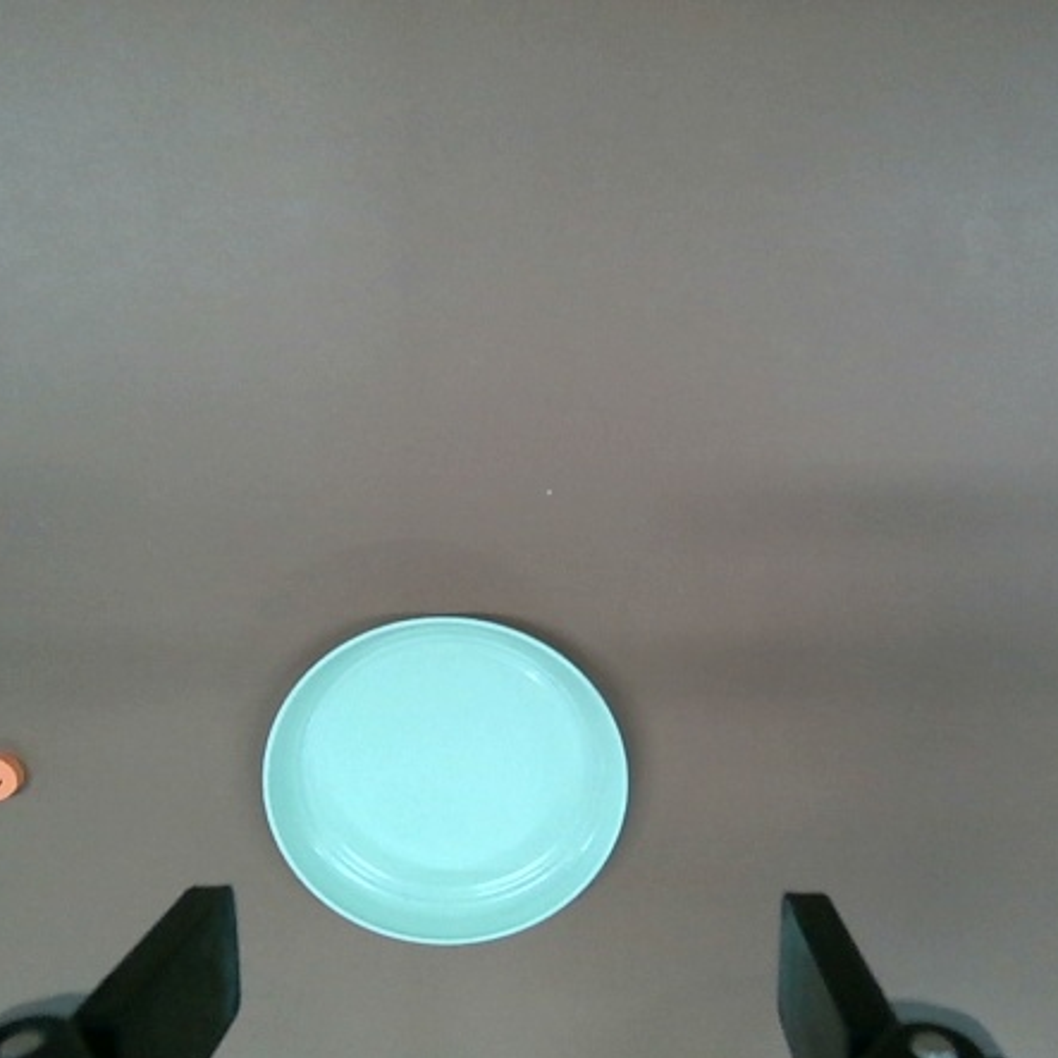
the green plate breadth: 197 mm.
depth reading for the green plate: 523 mm.
